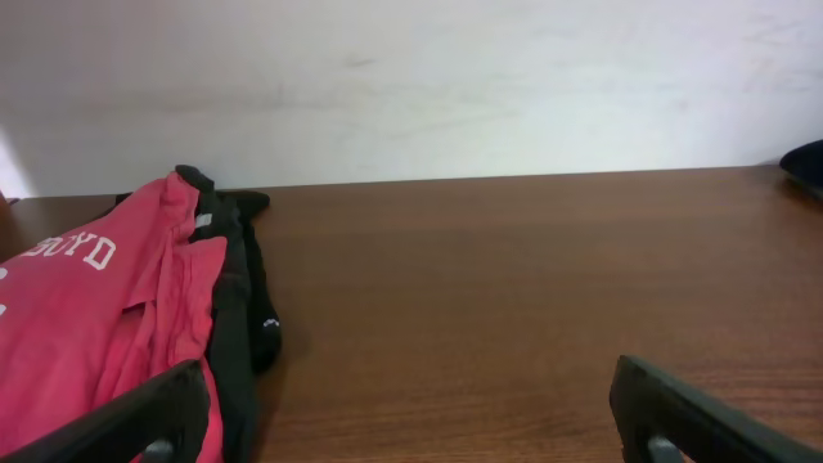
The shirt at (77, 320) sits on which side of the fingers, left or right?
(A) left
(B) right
A
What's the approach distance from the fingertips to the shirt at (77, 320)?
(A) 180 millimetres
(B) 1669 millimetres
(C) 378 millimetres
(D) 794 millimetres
A
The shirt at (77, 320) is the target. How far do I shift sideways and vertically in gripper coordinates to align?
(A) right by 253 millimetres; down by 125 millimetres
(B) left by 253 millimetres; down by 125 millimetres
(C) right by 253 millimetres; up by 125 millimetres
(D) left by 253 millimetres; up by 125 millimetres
B
